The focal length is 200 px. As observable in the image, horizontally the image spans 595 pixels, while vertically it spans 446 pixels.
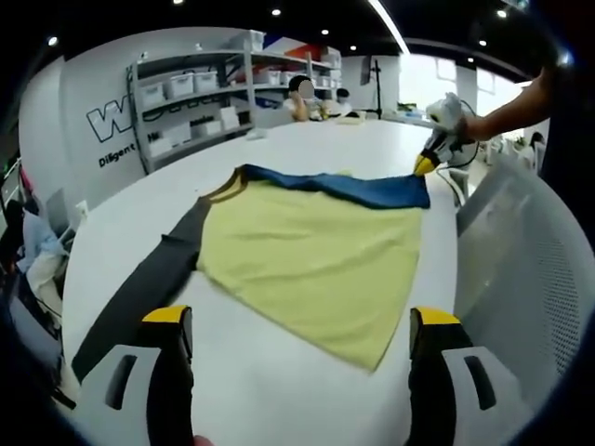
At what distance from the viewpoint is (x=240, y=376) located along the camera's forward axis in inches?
5.14

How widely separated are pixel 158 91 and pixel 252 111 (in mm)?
1300

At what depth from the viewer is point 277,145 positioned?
827 mm

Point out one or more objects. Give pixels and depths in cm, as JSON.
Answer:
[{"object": "yellow garment", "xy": [317, 255], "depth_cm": 25.1}, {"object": "black sleeve", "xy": [139, 287], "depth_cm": 20.7}]

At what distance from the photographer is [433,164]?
326 mm

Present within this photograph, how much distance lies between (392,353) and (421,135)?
1.361 m

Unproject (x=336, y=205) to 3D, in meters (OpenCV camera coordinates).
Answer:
(0.062, -0.030, 0.352)

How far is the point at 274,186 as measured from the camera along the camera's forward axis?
0.438 metres

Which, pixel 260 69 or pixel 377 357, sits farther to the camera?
pixel 260 69

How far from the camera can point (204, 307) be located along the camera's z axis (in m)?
0.194

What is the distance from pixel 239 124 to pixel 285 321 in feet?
9.031

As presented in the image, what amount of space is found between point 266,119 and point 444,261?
154.5cm

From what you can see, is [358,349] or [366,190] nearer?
[358,349]

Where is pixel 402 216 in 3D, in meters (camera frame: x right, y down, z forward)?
(0.174, -0.010, 0.311)

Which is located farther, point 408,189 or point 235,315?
point 408,189

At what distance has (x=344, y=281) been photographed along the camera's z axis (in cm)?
21.6

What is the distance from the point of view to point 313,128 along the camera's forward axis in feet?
3.930

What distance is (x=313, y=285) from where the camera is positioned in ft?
0.702
